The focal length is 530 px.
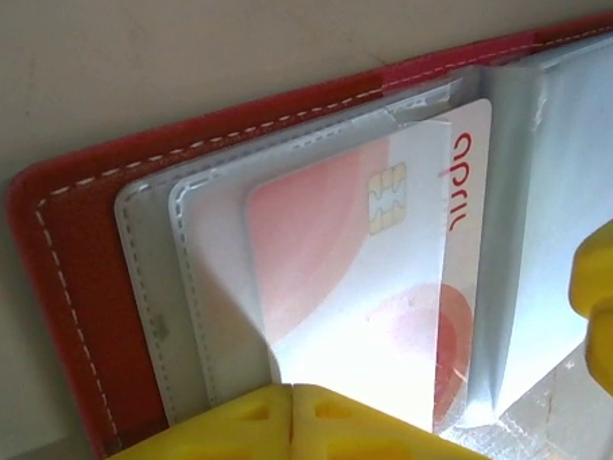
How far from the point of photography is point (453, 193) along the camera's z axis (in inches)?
4.07

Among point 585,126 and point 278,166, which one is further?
point 585,126

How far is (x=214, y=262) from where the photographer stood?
0.074m

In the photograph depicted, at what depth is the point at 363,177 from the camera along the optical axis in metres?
0.085

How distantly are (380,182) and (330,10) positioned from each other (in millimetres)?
28

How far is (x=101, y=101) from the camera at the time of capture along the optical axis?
6.4 cm

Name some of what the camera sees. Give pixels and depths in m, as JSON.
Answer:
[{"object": "credit cards", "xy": [350, 258], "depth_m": 0.091}]

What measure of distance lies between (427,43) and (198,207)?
53 millimetres

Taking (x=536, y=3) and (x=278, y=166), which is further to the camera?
(x=536, y=3)

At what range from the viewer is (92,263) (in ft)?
0.216

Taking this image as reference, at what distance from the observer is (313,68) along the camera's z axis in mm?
81

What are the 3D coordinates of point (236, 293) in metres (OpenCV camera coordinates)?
(-0.010, 0.009, 0.078)

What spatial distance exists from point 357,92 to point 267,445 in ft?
0.178

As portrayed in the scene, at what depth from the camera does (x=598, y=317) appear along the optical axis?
81 mm

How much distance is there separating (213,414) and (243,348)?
0.010 m

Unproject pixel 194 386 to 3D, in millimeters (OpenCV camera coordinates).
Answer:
(-17, 24, 80)

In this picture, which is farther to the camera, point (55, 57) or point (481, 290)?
point (481, 290)

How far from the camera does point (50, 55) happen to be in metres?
0.059
